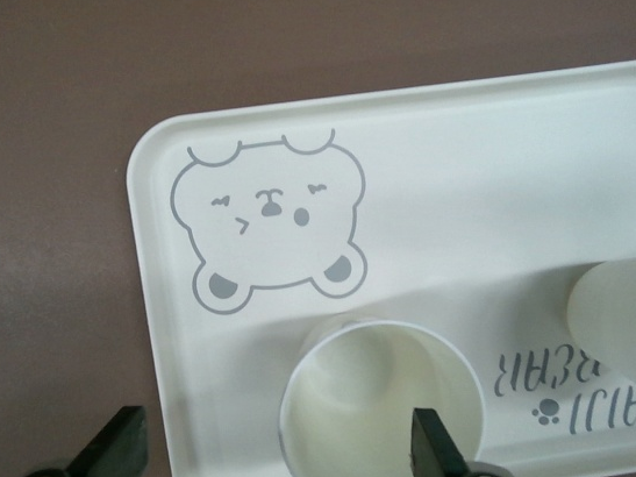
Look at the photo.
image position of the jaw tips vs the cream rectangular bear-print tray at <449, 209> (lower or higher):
lower
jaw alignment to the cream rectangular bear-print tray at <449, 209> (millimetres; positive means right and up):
(88, 83)
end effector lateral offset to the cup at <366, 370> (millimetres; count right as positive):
43
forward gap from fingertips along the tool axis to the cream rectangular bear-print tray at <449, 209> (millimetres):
89
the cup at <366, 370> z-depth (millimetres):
245
